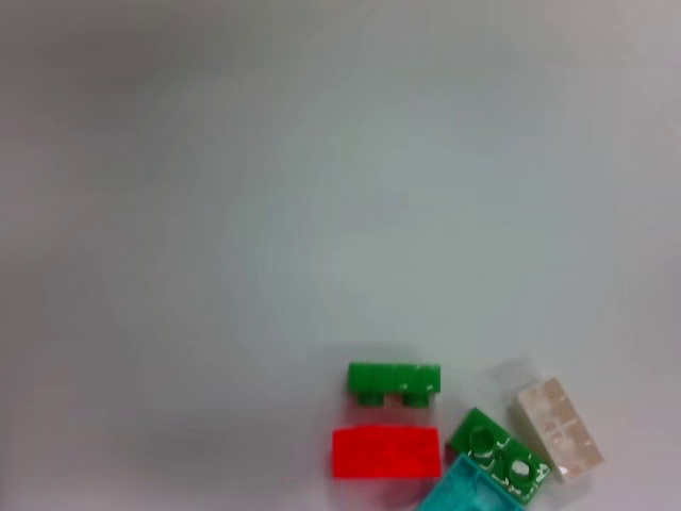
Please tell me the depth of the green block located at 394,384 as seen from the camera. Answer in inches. 8.6
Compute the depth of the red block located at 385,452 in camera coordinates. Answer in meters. 0.210
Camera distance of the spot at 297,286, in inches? 9.7
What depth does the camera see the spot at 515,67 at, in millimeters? 272
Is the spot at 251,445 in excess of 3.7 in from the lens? Yes.
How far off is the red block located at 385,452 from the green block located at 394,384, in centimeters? 2.2
